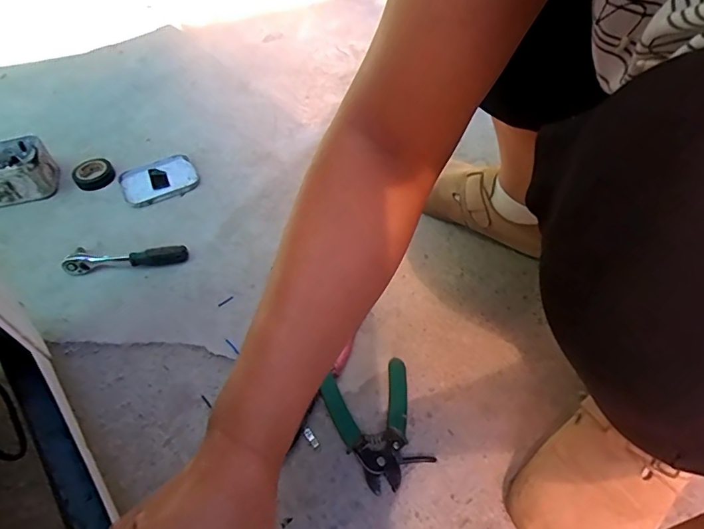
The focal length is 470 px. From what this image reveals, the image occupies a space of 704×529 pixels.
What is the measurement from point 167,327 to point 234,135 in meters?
0.362

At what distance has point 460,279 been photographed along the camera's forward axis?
59.6 cm

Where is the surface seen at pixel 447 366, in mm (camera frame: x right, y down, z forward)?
(105, 113, 515)

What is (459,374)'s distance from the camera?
509 mm

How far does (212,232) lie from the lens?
63.9 centimetres

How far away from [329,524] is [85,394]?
0.291 metres

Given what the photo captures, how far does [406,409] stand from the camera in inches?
18.85

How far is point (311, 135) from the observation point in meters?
0.765

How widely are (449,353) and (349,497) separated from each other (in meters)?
0.187

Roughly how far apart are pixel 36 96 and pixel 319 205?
77.7 centimetres

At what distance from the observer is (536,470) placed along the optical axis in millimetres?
417

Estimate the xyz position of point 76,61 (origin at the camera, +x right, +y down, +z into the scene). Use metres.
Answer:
(-0.515, -0.379, 0.869)

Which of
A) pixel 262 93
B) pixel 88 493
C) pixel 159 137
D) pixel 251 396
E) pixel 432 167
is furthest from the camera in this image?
pixel 262 93

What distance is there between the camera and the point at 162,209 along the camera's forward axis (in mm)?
663

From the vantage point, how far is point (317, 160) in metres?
0.301

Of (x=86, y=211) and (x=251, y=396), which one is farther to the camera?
(x=86, y=211)

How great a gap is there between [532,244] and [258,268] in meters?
0.346

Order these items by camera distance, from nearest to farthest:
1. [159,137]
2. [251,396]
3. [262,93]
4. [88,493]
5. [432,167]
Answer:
[251,396]
[432,167]
[88,493]
[159,137]
[262,93]

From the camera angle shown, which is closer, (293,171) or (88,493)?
(88,493)

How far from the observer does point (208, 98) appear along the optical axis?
819mm

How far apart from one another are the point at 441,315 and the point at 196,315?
0.962 feet

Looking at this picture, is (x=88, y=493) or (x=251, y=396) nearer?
(x=251, y=396)

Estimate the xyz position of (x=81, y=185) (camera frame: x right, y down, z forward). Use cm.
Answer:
(-39.5, -11.6, 68.0)
